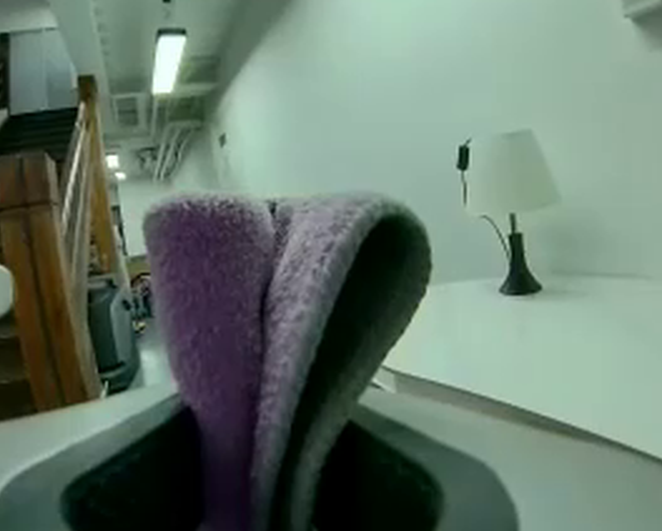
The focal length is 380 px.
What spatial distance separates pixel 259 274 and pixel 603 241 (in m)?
1.004

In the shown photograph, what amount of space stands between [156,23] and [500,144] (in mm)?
2755

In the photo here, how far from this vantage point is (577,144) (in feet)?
2.705

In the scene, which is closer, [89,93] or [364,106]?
[364,106]

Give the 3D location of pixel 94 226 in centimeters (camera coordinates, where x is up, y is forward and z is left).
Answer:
(24.6, 253.8, 180.3)

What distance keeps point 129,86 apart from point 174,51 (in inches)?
53.53

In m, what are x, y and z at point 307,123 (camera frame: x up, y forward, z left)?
(0.756, 1.942, 0.113)

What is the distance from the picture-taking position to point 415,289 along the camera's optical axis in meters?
0.086

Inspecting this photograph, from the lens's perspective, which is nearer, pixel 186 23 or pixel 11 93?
pixel 186 23

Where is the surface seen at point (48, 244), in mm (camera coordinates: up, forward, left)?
(31, 880, 780)

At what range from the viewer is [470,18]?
946mm

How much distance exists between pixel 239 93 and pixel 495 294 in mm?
2648

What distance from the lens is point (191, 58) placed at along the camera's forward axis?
3040 mm

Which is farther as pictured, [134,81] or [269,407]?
[134,81]

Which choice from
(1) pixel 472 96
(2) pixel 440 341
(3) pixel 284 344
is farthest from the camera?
(1) pixel 472 96

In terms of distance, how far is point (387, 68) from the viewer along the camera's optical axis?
4.277 feet

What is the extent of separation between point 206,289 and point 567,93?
101.9 centimetres

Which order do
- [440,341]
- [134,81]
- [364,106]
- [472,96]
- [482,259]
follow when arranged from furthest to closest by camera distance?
1. [134,81]
2. [364,106]
3. [482,259]
4. [472,96]
5. [440,341]

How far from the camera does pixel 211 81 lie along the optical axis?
3339mm

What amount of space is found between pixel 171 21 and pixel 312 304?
3.131 m

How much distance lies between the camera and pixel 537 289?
0.875 metres

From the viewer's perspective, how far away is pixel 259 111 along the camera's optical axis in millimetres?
2504

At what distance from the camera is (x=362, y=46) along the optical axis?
138.7 centimetres
